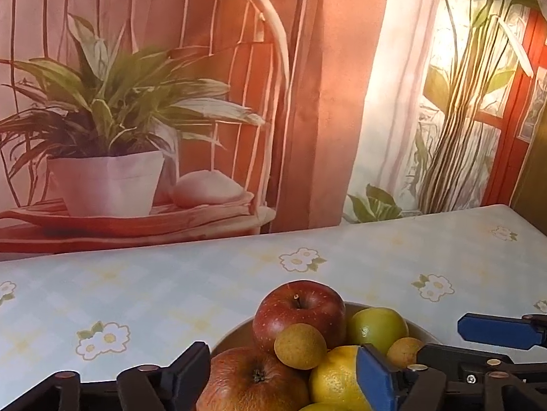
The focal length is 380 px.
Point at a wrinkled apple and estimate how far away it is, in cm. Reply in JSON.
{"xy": [251, 407], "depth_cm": 17.8}
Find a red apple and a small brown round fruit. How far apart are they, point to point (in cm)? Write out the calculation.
Red apple: pixel (299, 318), depth ≈ 22.4 cm
Small brown round fruit: pixel (300, 346), depth ≈ 19.9 cm
Gap in the image plane ≈ 1.1 cm
Depth gap = 22.4 − 19.9 = 2.5 cm
Total distance = √(gap in the image plane² + depth gap²) = √(1.1² + 2.5²) = 2.7 cm
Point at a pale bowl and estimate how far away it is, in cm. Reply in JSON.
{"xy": [233, 335], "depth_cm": 25.1}
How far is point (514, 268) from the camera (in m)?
0.393
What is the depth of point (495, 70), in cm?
45.9
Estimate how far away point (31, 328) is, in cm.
26.1
